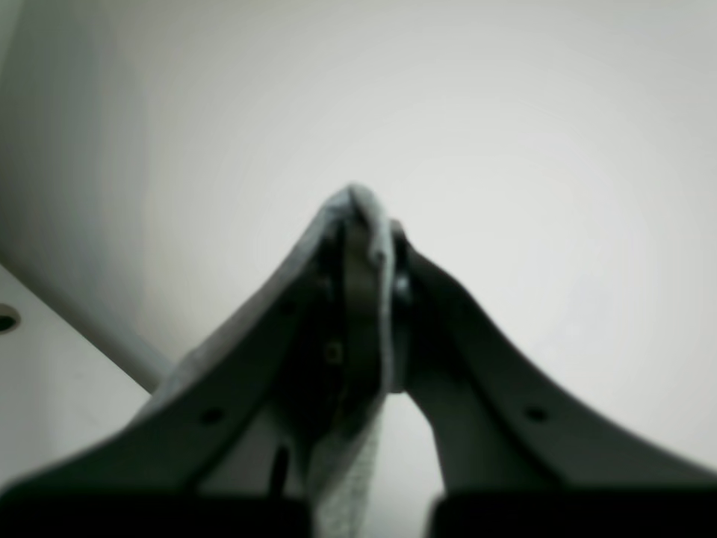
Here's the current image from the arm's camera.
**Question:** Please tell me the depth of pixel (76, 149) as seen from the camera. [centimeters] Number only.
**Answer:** 70.7

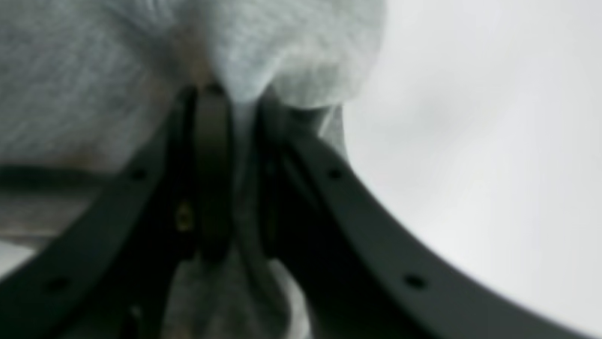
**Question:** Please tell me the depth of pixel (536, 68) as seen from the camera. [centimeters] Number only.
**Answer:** 20.7

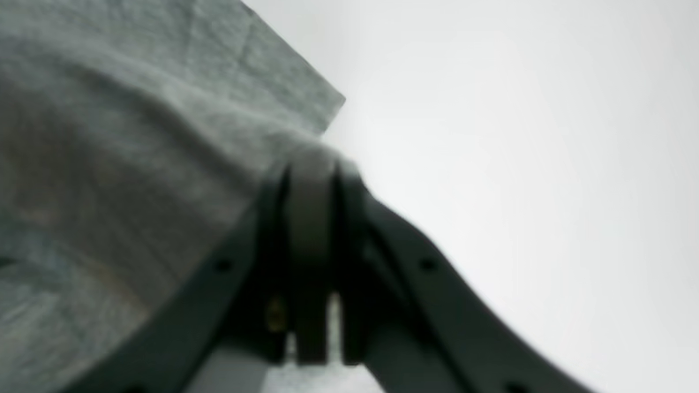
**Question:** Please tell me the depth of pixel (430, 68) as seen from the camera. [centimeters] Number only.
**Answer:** 29.1

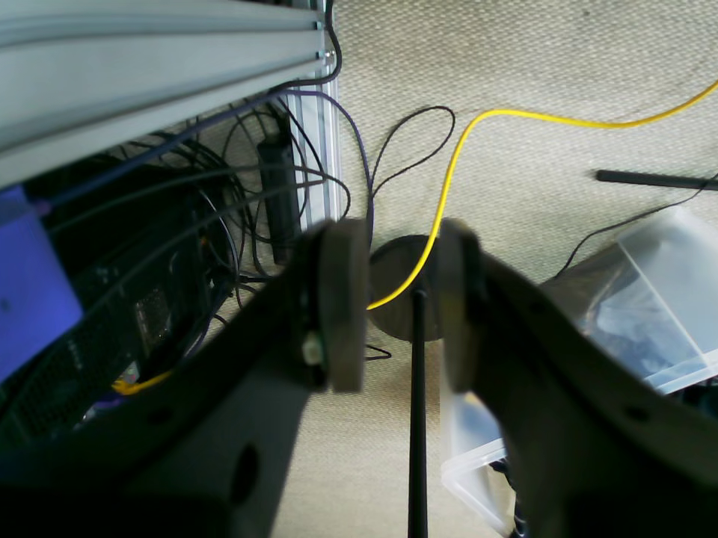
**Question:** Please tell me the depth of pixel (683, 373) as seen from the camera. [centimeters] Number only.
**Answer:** 42.2

